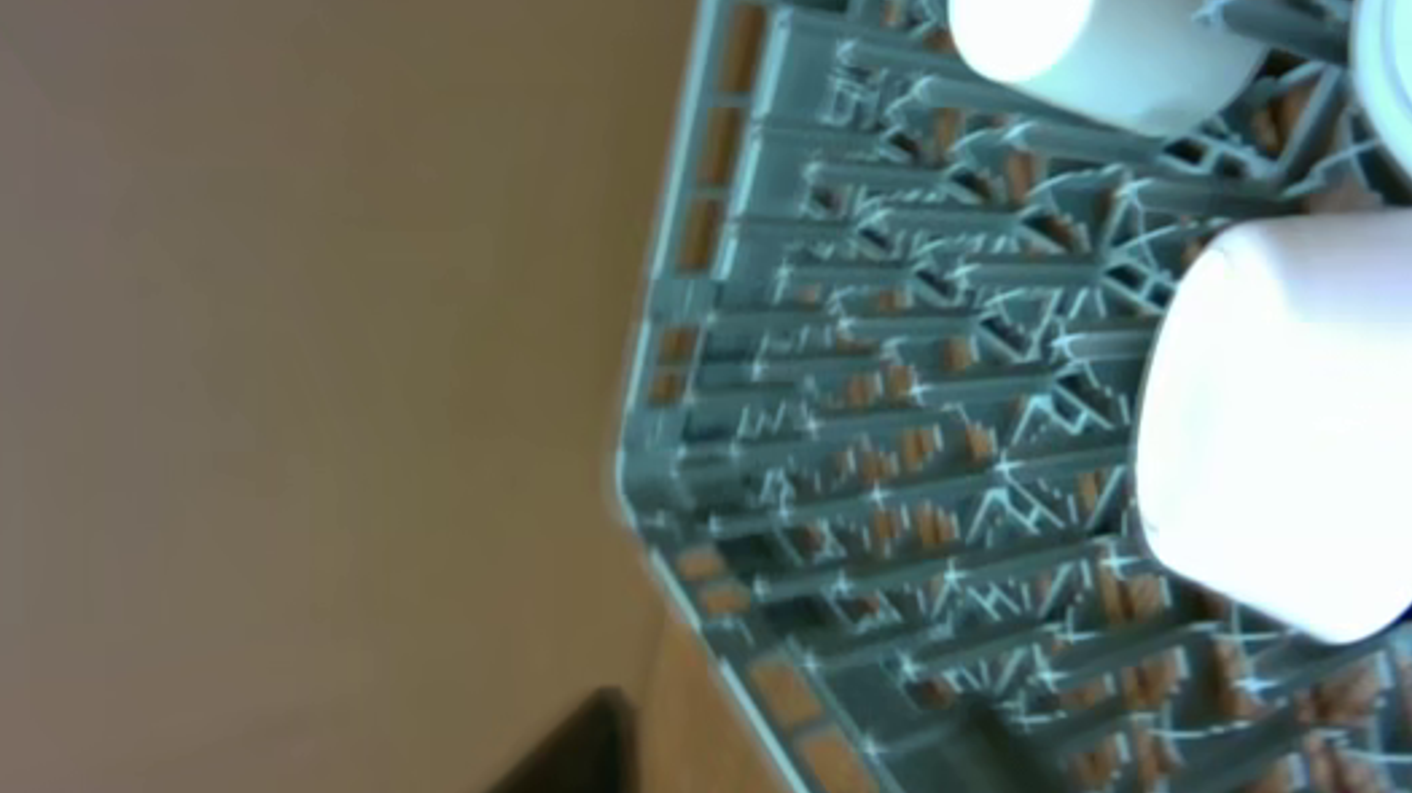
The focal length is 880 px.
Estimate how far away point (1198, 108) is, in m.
0.293
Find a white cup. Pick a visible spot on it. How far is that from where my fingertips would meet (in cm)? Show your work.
Where the fingertips would meet: at (784, 736), depth ≈ 9.5 cm
White cup: at (1327, 353), depth ≈ 21.4 cm
Ahead = object depth - fingertip depth = 21.4 - 9.5 = 11.9 cm
Right of the fingertips ≈ 13.4 cm
Down from the fingertips ≈ -5.0 cm
Total distance = √(ahead² + right² + down²) = √(11.9² + 13.4² + (-5.0)²) = 18.6 cm
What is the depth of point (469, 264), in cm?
51.4
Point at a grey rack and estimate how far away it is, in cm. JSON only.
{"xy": [945, 611], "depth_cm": 45.8}
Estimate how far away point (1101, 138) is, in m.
0.310
